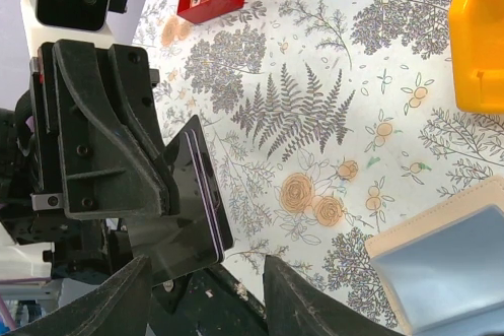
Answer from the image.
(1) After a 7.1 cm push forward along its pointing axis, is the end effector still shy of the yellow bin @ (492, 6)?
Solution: yes
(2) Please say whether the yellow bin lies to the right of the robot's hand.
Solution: yes
